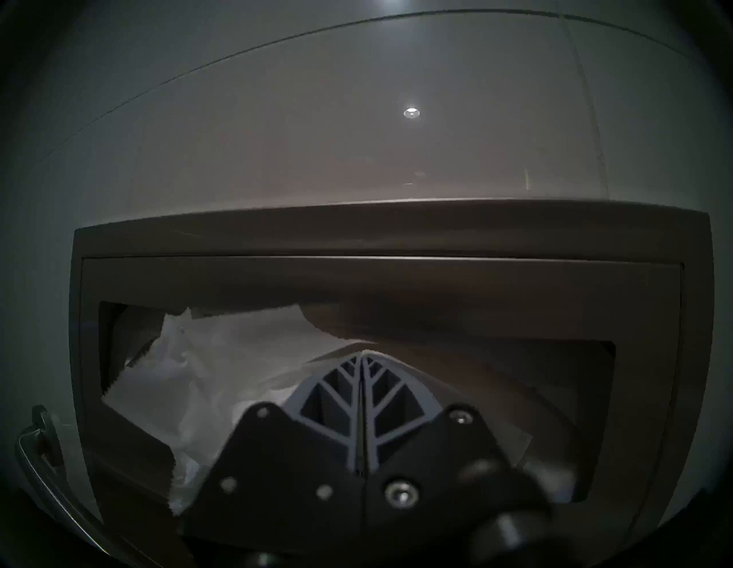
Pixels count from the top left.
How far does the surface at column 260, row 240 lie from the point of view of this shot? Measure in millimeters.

147mm

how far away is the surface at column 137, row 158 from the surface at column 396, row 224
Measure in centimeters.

21.2cm

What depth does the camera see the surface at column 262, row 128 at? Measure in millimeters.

158mm

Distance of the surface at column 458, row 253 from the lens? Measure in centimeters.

12.0cm

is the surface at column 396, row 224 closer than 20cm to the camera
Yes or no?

yes

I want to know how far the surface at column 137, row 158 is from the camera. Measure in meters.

0.189m

